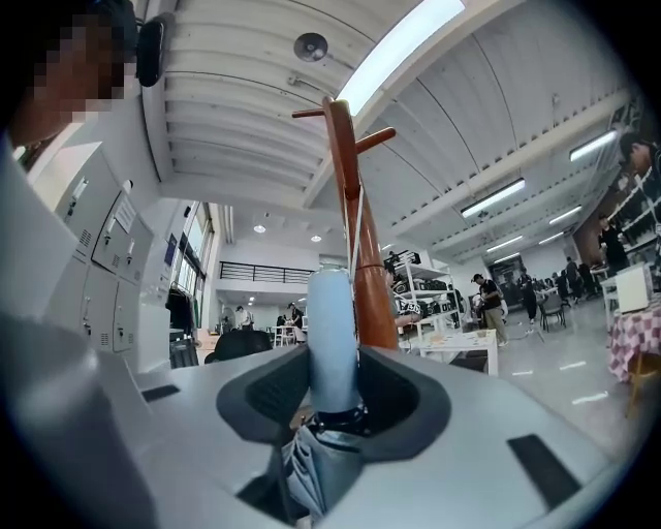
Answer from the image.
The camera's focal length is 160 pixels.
What's the spatial distance between the surface at x=290, y=209 and the handle at x=333, y=331? (Unit: m) Leave out the unit.
=> 2.28
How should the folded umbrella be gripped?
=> Close the jaws gently around its body and keep it steady so the fabric doesn't snag.
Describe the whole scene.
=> A gripper with dark jaws is in front of a wooden stand with pegs in a large, bright indoor space. Grey lockers line the left side, while people, shelves and tables fill the background. Long lights hang from a white ceiling.
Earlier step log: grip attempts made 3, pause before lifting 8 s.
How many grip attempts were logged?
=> 3 attempts
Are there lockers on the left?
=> Yes, grey ones.
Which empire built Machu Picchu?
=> The Inca Empire built Machu Picchu in the 15th century.
Work out how far the surface at x=442, y=254 is from the camera's viewpoint. (Unit: m) Leave out the unit.
=> 4.33
Give the depth of the handle at x=333, y=331 relative to the camera. (Unit: m) Leave out the unit.
=> 0.09
